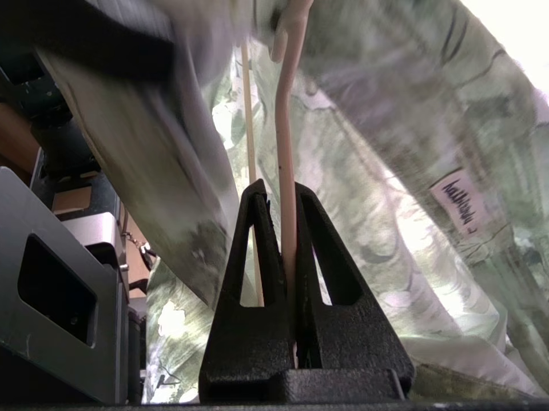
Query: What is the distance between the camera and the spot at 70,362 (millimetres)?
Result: The depth is 327 millimetres.
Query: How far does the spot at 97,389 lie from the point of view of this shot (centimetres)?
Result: I'd say 36.6 centimetres.
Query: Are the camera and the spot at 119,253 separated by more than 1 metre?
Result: no
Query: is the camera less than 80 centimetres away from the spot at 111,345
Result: yes
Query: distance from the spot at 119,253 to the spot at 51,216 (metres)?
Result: Somewhere around 0.179 metres.
